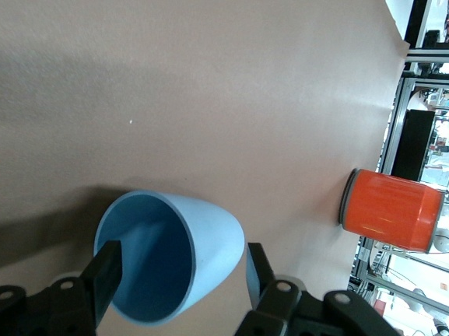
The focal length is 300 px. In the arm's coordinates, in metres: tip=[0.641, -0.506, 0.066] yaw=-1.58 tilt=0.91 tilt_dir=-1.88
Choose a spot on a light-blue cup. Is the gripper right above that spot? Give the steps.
Light-blue cup: at (182, 243)
Spot straight below the gripper: (184, 266)
Offset right in the picture ≈ 0.049 m
Offset up in the picture ≈ -0.034 m (measured in the arm's xy plane; from this camera angle, the point appears above the landing spot)
Picture right, in the arm's axes = (cos(yaw), sin(yaw)) = (cos(-1.58), sin(-1.58)) = (-0.009, -1.000)
Picture up, in the arm's axes = (-sin(yaw), cos(yaw)) = (1.000, -0.009)
Move = offset right × picture right + offset up × picture up = 0.049 × (-0.009, -1.000) + (-0.034) × (1.000, -0.009) = (-0.034, -0.049) m
Goal = tip + move = (0.641, -0.506) + (-0.034, -0.049) = (0.607, -0.555) m
Length of the move = √((-0.034)² + (-0.049)²) = 0.060 m
Lined up (within 0.02 m)? 0.060 ≥ 0.02, so no
